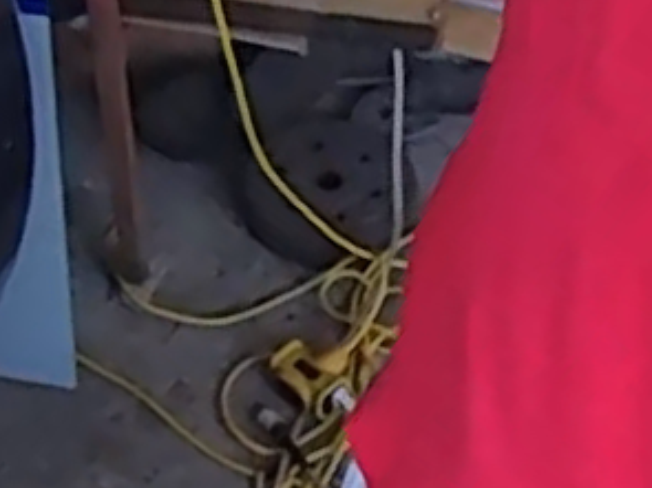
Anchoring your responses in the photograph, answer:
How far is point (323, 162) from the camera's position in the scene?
1.75 meters

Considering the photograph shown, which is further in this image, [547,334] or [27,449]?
[27,449]

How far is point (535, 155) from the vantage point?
280mm

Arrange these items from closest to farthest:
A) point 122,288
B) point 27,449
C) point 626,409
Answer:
point 626,409, point 27,449, point 122,288

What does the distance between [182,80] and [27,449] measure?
21.51 inches

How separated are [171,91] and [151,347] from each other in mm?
367

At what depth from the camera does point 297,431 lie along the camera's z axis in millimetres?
1511

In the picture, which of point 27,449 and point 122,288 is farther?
point 122,288

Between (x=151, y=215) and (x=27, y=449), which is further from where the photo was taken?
(x=151, y=215)

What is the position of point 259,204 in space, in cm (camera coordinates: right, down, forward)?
(-8.4, -5.0, 169.6)

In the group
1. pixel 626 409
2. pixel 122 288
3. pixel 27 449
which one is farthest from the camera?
pixel 122 288

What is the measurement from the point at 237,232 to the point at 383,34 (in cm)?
40.3

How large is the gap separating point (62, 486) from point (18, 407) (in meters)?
0.10

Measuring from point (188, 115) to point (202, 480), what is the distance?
1.766 ft

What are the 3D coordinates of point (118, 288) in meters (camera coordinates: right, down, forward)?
(-0.255, 0.054, 1.653)

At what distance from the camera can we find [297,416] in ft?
4.98

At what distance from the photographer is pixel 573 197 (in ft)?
0.88

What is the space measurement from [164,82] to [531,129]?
148.4 centimetres

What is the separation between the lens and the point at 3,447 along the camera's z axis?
1.44 m

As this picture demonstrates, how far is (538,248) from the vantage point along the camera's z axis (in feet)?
0.94

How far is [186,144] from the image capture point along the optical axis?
181.1 cm

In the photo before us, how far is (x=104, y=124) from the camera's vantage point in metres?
1.49

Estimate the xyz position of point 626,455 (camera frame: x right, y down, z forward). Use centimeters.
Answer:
(5.7, 4.1, 27.3)
